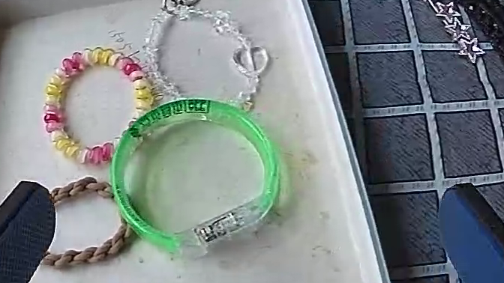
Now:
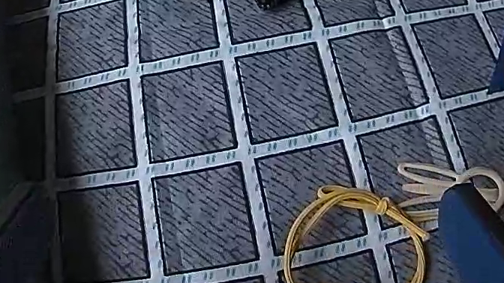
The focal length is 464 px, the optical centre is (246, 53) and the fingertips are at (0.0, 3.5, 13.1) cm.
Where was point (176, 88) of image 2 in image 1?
[459, 125]
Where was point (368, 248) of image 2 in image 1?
out of view
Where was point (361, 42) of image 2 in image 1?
out of view
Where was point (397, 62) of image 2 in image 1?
out of view
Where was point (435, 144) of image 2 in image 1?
out of view
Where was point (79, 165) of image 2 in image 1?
[390, 174]
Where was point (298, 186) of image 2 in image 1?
out of view
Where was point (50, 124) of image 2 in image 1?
[361, 141]
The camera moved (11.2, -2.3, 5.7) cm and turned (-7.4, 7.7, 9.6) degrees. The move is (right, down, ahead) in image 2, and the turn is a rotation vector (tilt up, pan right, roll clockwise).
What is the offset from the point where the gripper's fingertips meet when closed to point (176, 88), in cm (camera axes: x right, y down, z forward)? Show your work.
Same point in image 1: (459, 125)
Lens distortion: too large to triangulate
Estimated depth: about 18.3 cm
Right of the camera = (x - centre x) * depth / focal length = (176 - 246) * 18.3 / 464 = -2.8 cm
Down from the camera = (y - centre y) * depth / focal length = (88 - 53) * 18.3 / 464 = 1.4 cm
From the fingertips = (right, down, depth) - fingertips = (-2.8, 1.4, 18.3) - (0.0, 3.5, 13.1) = (-2.8, -2.1, 5.2) cm
Between the fingers? no
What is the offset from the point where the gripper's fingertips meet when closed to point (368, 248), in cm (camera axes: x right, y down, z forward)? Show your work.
Same point in image 1: out of view, so can't triangulate
Estimated depth: about 14.9 cm
Right of the camera: about 4.3 cm
Down from the camera: about 6.9 cm
From the fingertips = (right, down, depth) - fingertips = (4.3, 6.9, 14.9) - (0.0, 3.5, 13.1) = (4.3, 3.4, 1.8) cm
Between the fingers? no
